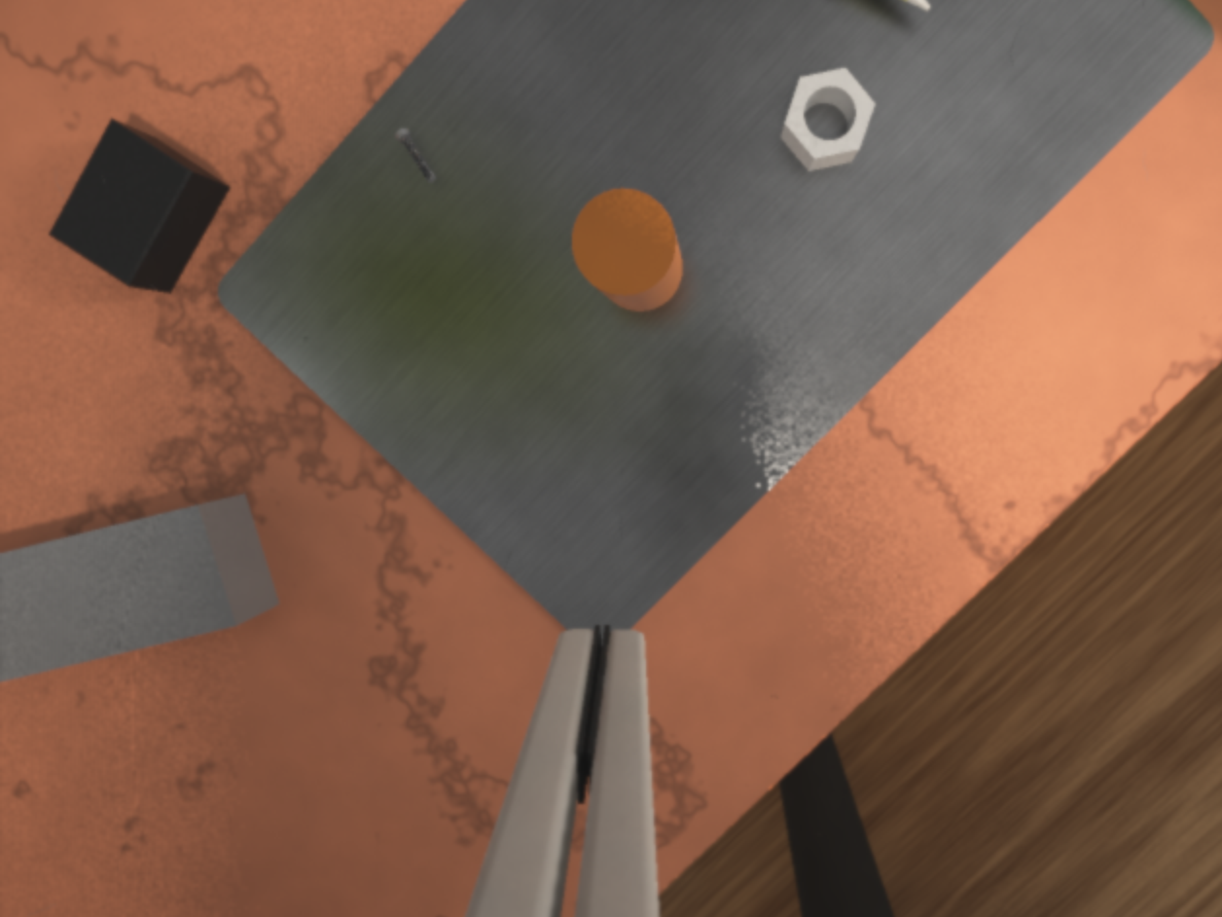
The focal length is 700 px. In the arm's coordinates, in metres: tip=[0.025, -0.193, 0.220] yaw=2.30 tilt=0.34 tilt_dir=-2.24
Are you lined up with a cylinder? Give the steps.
Cylinder: at (627, 250)
Where the gripper would land: (671, 482)
Error right in the picture ≈ -0.014 m
Error up in the picture ≈ 0.092 m
Picture right, in the arm's axes = (cos(yaw), sin(yaw)) = (cos(2.30), sin(2.30)) = (-0.666, 0.746)
Picture up, in the arm's axes = (-sin(yaw), cos(yaw)) = (-0.746, -0.666)
Move = error right × picture right + error up × picture up = -0.014 × (-0.666, 0.746) + 0.092 × (-0.746, -0.666) = (-0.059, -0.072) m
Target = tip + move = (0.025, -0.193) + (-0.059, -0.072) = (-0.034, -0.265) m
Distance to move = √((-0.059)² + (-0.072)²) = 0.093 m
Lined up (within 0.02 m)? 0.093 ≥ 0.02, so no
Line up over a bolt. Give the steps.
Bolt: at (415, 152)
Where the gripper would land: (671, 482)
Error right in the picture ≈ -0.112 m
Error up in the picture ≈ 0.140 m
Picture right, in the arm's axes = (cos(yaw), sin(yaw)) = (cos(2.30), sin(2.30)) = (-0.666, 0.746)
Picture up, in the arm's axes = (-sin(yaw), cos(yaw)) = (-0.746, -0.666)
Move = error right × picture right + error up × picture up = -0.112 × (-0.666, 0.746) + 0.140 × (-0.746, -0.666) = (-0.030, -0.177) m
Target = tip + move = (0.025, -0.193) + (-0.030, -0.177) = (-0.005, -0.370) m
Distance to move = √((-0.030)² + (-0.177)²) = 0.180 m
Lined up before moving (within 0.02 m)? 0.180 ≥ 0.02, so no
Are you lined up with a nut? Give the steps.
Nut: at (837, 96)
Where the gripper would land: (671, 482)
Error right in the picture ≈ 0.065 m
Error up in the picture ≈ 0.164 m
Picture right, in the arm's axes = (cos(yaw), sin(yaw)) = (cos(2.30), sin(2.30)) = (-0.666, 0.746)
Picture up, in the arm's axes = (-sin(yaw), cos(yaw)) = (-0.746, -0.666)
Move = error right × picture right + error up × picture up = 0.065 × (-0.666, 0.746) + 0.164 × (-0.746, -0.666) = (-0.166, -0.061) m
Target = tip + move = (0.025, -0.193) + (-0.166, -0.061) = (-0.141, -0.254) m
Distance to move = √((-0.166)² + (-0.061)²) = 0.177 m
Lined up (within 0.02 m)? 0.177 ≥ 0.02, so no
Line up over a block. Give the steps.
Block: at (131, 586)
Where the gripper would land: (671, 482)
Error right in the picture ≈ -0.226 m
Error up in the picture ≈ -0.046 m
Picture right, in the arm's axes = (cos(yaw), sin(yaw)) = (cos(2.30), sin(2.30)) = (-0.666, 0.746)
Picture up, in the arm's axes = (-sin(yaw), cos(yaw)) = (-0.746, -0.666)
Move = error right × picture right + error up × picture up = -0.226 × (-0.666, 0.746) + (-0.046) × (-0.746, -0.666) = (0.185, -0.138) m
Target = tip + move = (0.025, -0.193) + (0.185, -0.138) = (0.210, -0.331) m
Distance to move = √(0.185² + (-0.138)²) = 0.231 m
Lined up before moving (within 0.02 m)? 0.231 ≥ 0.02, so no
